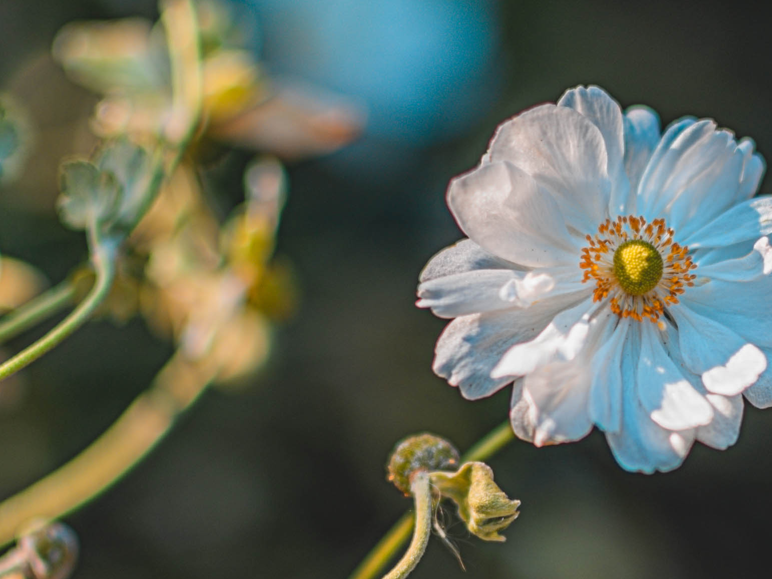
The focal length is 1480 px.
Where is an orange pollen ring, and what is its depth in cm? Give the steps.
Location: (615, 282)
Endpoints: (585, 241), (684, 291)
Apparent size = √((684 − 585)² + (291 − 241)²) = 111 px
Actual size ≈ 1.6 cm
Distance from the camera = focal length × actual size ÷ apparent size = 1480 × 1.6 ÷ 111 = 21.3 cm
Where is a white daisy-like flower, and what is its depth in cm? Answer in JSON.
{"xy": [625, 282], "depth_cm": 21.0}
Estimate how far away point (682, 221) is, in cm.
21.2
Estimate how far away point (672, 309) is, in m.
0.213
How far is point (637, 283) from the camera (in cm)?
21.0
